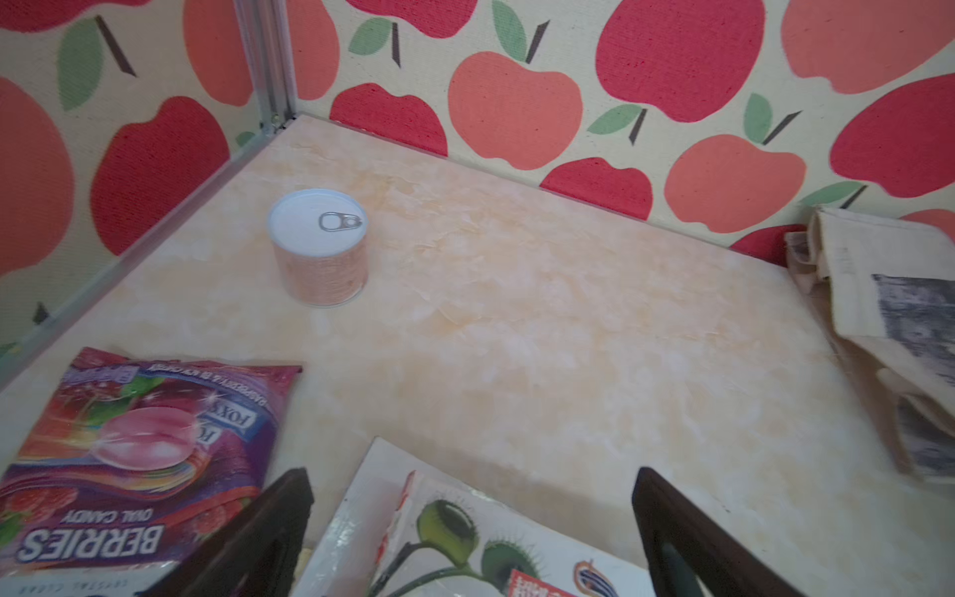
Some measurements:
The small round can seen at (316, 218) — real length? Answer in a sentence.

The length of the small round can seen at (316, 218) is about 9.5 cm.

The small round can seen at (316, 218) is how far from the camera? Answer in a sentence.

The distance from the camera to the small round can seen at (316, 218) comes out to 27.3 cm.

